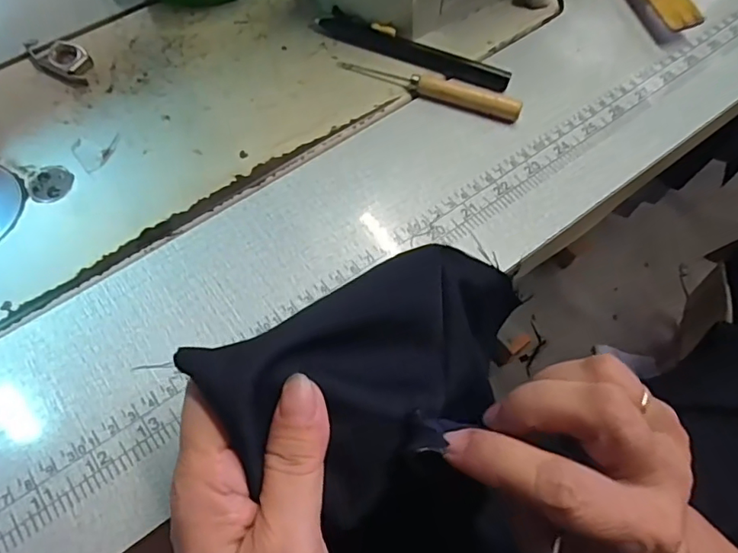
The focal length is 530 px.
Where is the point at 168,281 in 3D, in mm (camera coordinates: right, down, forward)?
(-106, 3, 282)

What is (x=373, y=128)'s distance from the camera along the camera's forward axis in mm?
334

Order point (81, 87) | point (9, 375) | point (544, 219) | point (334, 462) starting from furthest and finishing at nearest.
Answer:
point (81, 87) > point (544, 219) > point (9, 375) > point (334, 462)

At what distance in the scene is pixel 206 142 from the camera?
1.059ft

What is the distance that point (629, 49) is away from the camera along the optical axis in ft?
1.229

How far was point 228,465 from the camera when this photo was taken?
174 millimetres

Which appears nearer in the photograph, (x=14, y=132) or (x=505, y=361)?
(x=14, y=132)

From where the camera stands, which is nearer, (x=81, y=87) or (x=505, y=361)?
(x=81, y=87)

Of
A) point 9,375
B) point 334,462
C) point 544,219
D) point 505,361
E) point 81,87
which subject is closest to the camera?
point 334,462

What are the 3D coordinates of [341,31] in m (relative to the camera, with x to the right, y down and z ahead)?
(-0.019, -0.166, 0.367)

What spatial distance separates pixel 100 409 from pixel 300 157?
0.175 metres

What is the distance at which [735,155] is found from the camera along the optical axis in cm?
65.1

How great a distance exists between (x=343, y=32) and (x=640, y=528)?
0.332 metres

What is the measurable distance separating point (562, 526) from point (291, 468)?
0.087 metres

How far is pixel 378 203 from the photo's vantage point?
0.309 metres

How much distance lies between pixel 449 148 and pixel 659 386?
24.02 inches

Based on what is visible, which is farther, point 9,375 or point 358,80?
point 358,80

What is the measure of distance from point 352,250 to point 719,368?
62.1 centimetres

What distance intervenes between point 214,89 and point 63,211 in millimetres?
119

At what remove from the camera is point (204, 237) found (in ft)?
0.969

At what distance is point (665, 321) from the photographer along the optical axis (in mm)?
1093

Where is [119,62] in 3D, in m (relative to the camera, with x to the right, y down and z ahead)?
(-0.163, -0.139, 0.349)

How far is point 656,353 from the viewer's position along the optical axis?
107.5 cm
